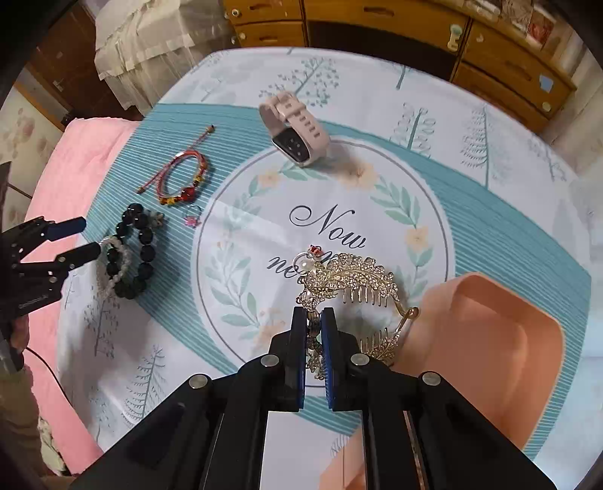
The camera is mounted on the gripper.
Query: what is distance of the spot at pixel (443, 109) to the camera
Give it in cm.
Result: 18.1 cm
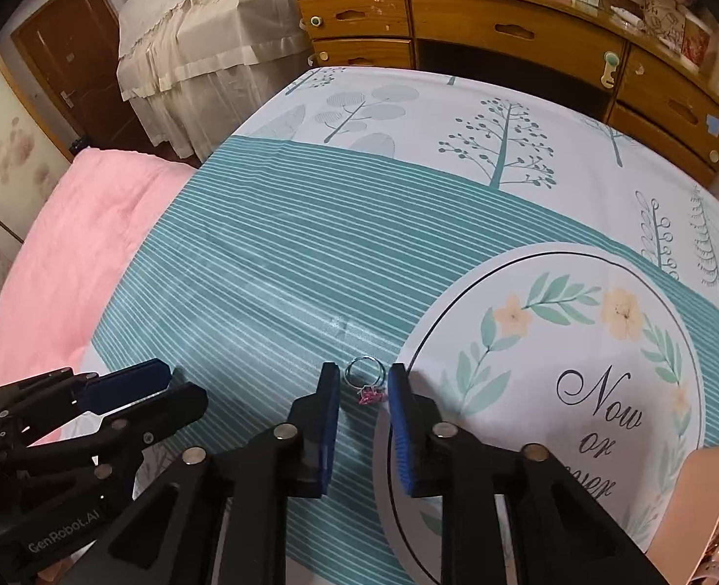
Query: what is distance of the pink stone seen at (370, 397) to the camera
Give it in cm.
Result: 12.5 cm
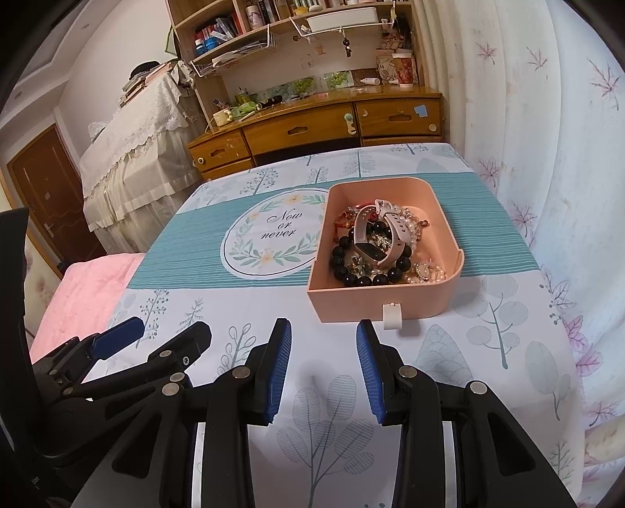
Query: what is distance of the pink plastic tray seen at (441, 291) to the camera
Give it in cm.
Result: 17.3 cm
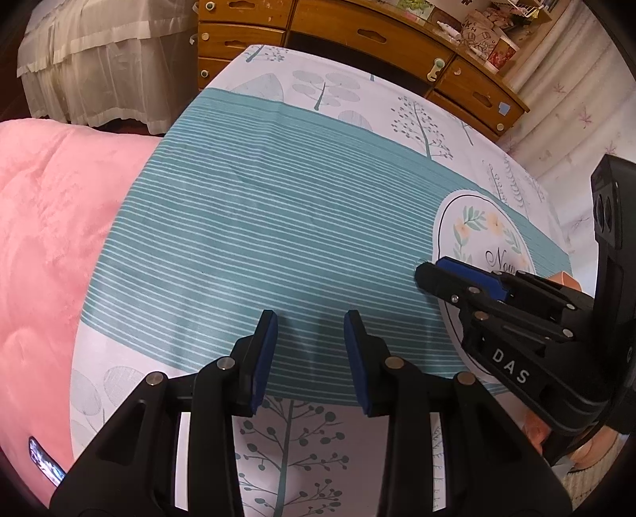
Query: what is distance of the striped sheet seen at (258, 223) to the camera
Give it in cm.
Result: 15.1 cm
